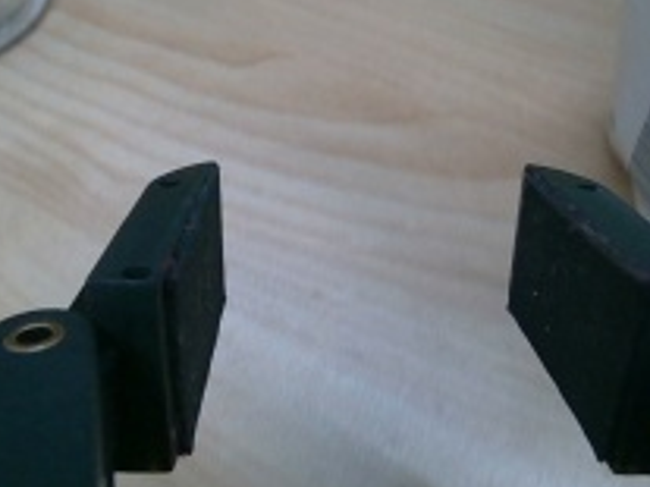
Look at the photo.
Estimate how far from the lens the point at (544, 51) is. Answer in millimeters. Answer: 212 millimeters
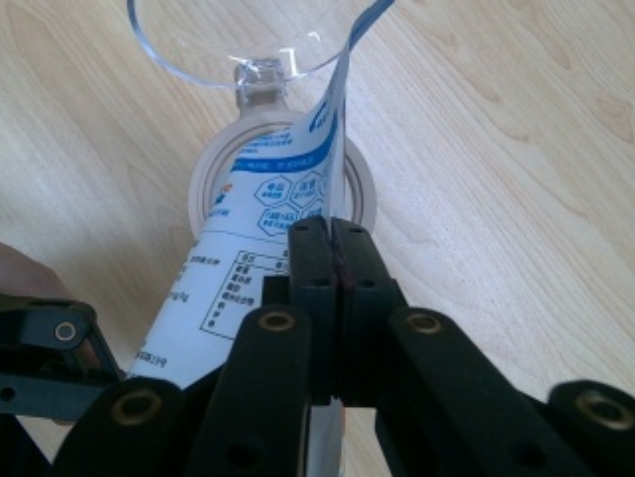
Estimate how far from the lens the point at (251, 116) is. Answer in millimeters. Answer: 178 millimeters
